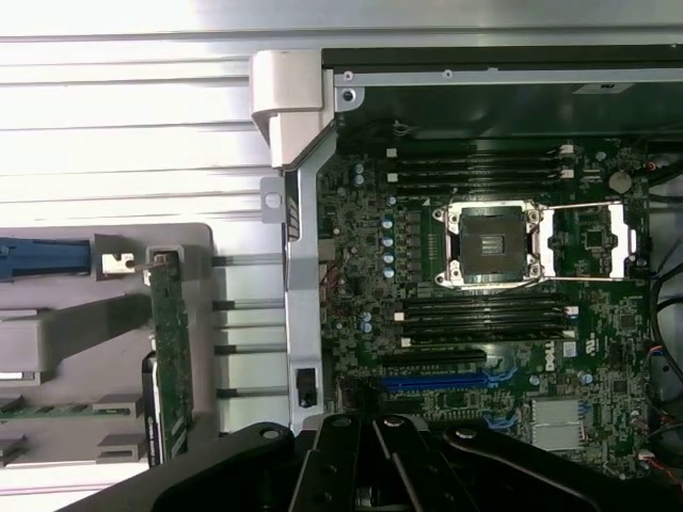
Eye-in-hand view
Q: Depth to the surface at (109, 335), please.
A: 312 mm
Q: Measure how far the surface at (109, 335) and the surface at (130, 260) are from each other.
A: 98 mm
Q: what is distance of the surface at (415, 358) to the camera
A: 359 mm
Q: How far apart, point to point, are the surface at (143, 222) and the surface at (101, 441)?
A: 196 mm
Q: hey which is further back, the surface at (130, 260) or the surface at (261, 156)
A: the surface at (261, 156)
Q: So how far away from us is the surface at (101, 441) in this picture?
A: 366 mm
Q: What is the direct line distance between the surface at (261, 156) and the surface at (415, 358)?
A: 222 mm
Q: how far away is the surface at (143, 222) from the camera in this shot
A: 372 mm
